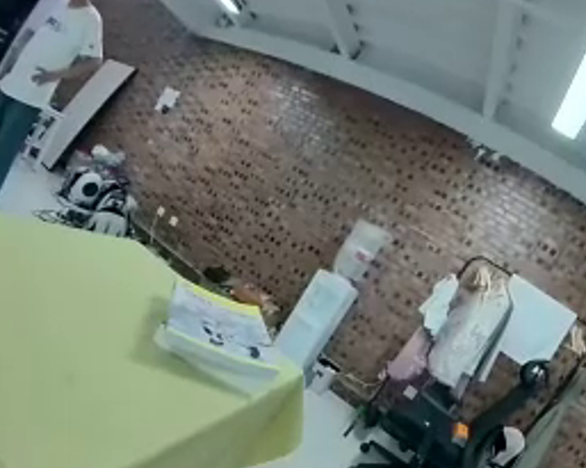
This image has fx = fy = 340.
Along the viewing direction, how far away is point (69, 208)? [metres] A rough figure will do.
Roughly 3.32 m.
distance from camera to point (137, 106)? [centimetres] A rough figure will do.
Roughly 449 cm.
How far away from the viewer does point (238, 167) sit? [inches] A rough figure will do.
Roughly 141 in.
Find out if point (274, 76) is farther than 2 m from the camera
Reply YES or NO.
YES.
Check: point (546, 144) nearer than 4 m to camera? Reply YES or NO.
YES.
